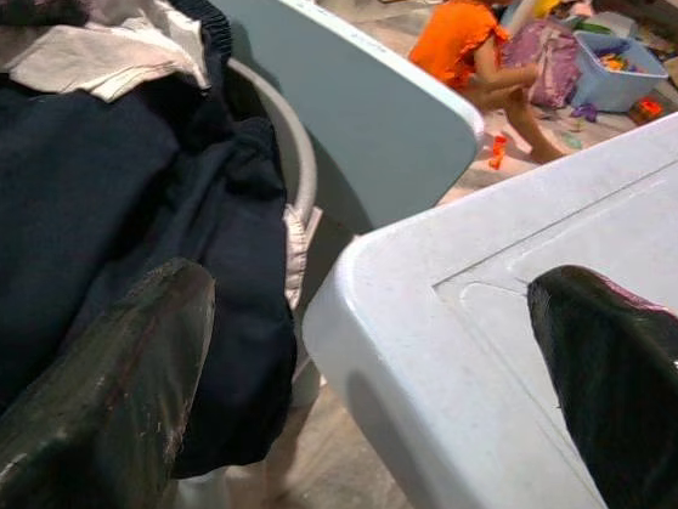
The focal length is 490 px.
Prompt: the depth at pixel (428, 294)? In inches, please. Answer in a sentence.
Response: From the lens, pixel (428, 294) is about 5.8 in away.

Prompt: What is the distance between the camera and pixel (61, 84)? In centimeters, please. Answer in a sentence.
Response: The z-distance from the camera to pixel (61, 84) is 29.7 cm.

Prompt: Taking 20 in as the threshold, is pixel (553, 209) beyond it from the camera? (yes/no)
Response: No

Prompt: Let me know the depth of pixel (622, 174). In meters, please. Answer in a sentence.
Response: Pixel (622, 174) lies at roughly 0.224 m from the camera.

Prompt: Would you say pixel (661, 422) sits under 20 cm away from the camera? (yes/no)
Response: Yes

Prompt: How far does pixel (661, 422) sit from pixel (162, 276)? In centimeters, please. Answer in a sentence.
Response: Measured point to point, pixel (162, 276) and pixel (661, 422) are 8.1 cm apart.

